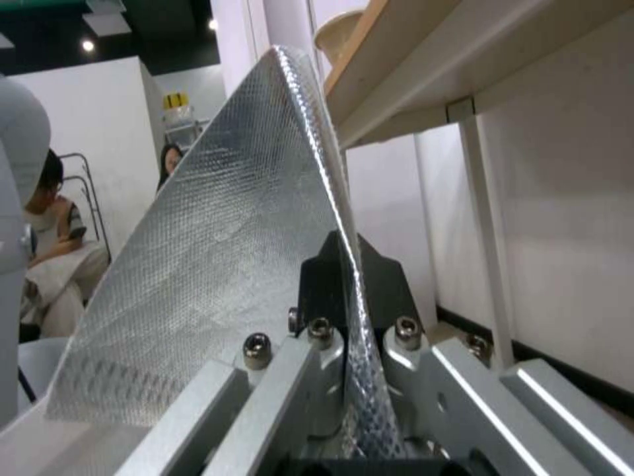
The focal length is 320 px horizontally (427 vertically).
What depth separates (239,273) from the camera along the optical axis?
0.588 feet

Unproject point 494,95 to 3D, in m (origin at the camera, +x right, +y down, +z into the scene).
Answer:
(0.502, -0.311, 0.904)

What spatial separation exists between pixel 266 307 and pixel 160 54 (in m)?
5.976

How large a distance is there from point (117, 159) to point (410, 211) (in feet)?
8.959

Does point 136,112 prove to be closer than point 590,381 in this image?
No

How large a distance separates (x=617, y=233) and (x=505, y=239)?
1.096 ft

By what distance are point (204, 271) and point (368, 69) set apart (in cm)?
40.3

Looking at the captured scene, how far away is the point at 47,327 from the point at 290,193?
1856mm

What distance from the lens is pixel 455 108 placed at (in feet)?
3.086

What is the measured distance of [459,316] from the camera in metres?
1.407

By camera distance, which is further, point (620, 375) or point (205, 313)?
point (620, 375)

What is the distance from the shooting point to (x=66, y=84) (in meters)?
2.819

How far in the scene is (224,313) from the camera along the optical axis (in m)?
0.179

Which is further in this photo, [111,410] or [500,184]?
[500,184]

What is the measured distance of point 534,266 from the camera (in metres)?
0.981

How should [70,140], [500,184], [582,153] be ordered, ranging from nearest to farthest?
[582,153] < [500,184] < [70,140]

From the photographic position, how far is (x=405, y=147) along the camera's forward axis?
143.6 centimetres

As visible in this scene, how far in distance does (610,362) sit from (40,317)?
2.164m

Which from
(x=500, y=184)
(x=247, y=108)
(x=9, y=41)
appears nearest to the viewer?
(x=247, y=108)

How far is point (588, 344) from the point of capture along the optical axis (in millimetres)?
859

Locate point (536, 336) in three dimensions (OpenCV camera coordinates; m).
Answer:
(0.702, 0.228, 1.020)

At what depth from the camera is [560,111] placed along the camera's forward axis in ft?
2.692

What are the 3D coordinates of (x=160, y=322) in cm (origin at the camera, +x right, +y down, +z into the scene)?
(-8.3, 3.2, 16.9)
